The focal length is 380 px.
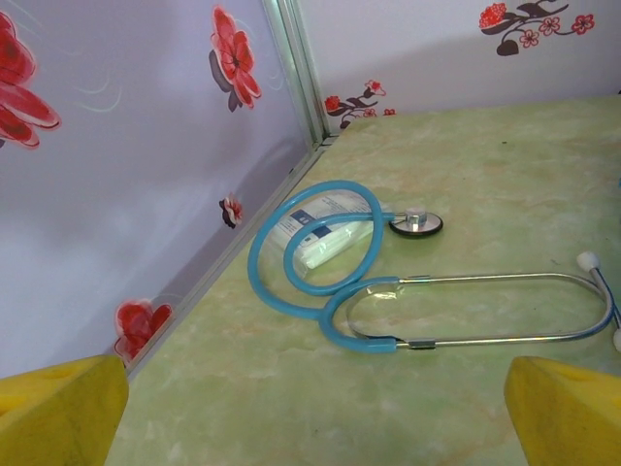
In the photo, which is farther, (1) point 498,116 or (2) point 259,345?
(1) point 498,116

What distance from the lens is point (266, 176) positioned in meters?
0.543

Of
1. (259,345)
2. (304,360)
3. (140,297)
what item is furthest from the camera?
(140,297)

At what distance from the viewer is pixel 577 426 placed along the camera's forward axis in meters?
0.069

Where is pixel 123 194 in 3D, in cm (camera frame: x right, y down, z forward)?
(-17.5, -3.6, 35.6)

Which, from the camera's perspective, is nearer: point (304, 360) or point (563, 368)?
point (563, 368)

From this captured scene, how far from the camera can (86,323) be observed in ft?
1.090

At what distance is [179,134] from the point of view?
16.06 inches

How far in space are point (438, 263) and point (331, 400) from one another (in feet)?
0.440

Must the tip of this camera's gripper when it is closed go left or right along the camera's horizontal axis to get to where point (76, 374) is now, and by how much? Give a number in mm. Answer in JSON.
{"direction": "left", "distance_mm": 50}

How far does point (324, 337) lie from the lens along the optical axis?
0.269 m

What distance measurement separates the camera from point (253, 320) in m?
0.302

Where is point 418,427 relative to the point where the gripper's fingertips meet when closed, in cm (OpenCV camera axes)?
(5.7, 7.5, 10.8)

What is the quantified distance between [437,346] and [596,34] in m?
0.415

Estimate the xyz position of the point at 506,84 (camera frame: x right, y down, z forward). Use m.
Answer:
(0.249, -0.188, 0.482)

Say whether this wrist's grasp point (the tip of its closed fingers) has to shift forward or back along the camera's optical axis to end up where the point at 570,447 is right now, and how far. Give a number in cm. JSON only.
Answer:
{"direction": "back", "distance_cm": 2.4}

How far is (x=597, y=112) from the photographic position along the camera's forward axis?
1.349ft

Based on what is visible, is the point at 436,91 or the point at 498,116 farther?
the point at 436,91

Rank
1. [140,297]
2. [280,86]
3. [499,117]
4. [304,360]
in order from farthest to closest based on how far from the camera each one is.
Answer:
[280,86], [499,117], [140,297], [304,360]

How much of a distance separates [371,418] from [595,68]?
18.50 inches

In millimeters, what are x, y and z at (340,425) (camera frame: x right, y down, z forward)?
(17, 110, 216)

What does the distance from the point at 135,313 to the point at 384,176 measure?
0.297m

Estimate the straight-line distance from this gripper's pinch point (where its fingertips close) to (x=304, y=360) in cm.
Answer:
17.2

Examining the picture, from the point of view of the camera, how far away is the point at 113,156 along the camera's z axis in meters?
0.345

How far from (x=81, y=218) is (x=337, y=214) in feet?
0.722

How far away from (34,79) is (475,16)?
0.463 m

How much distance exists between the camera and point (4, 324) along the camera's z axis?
27.9 centimetres
